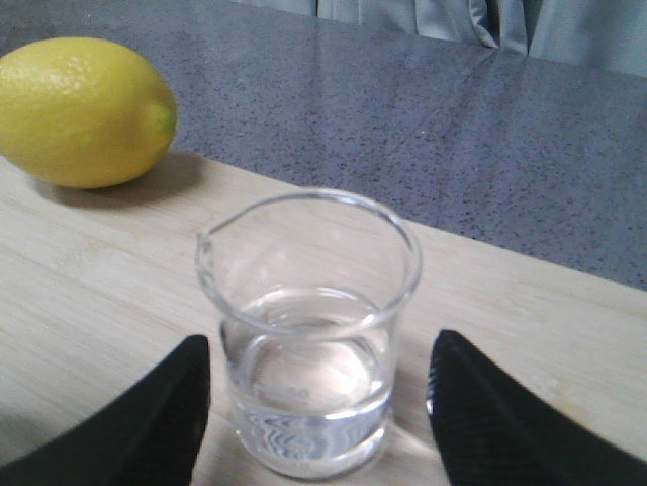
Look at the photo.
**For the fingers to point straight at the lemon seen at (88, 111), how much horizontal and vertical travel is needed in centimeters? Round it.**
9 to the left, 5 up

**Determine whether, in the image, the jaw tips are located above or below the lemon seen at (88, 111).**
below

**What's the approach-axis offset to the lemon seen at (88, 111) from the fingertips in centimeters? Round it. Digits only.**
10

